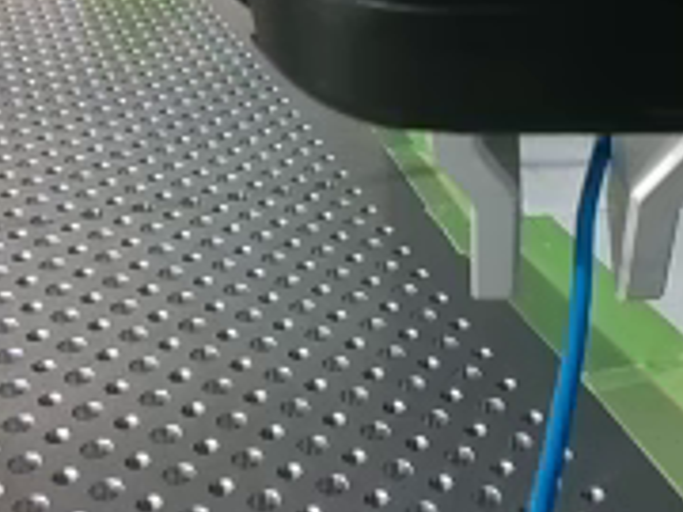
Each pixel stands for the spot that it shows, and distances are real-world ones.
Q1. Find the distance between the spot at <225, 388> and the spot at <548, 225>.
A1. 17.1cm

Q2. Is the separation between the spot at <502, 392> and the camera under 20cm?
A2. no

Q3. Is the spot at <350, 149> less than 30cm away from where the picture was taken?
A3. no

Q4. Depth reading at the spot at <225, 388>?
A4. 38.5cm

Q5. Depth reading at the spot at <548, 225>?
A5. 48.7cm

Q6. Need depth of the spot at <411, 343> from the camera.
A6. 40.5cm

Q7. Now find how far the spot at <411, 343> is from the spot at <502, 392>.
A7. 4.2cm

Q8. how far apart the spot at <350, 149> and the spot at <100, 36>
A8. 22.7cm

